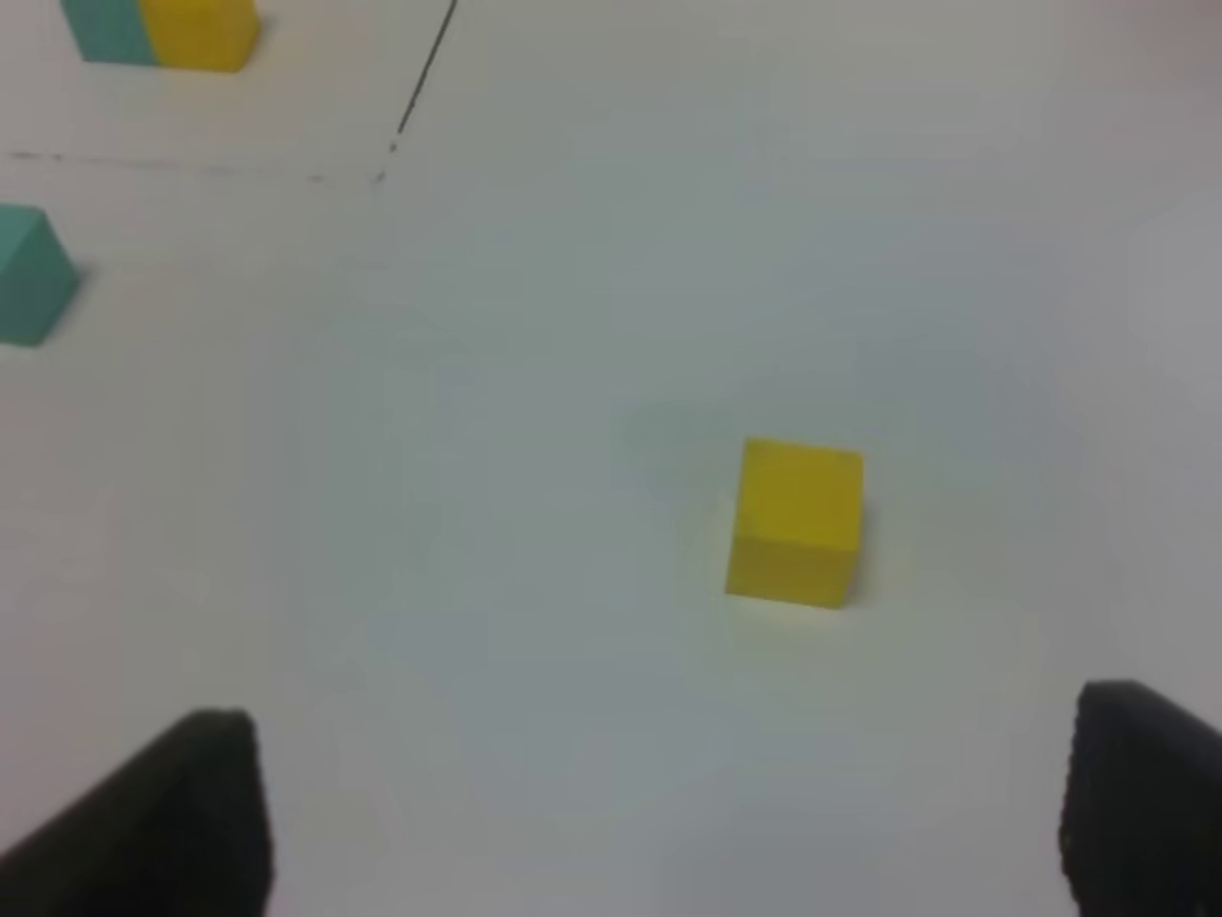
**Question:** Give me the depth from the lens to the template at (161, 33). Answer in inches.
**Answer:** 22.4

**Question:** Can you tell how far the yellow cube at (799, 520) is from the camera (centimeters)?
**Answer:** 38.0

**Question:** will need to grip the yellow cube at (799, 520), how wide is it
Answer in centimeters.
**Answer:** 4.1

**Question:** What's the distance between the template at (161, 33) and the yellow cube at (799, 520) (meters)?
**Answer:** 0.405

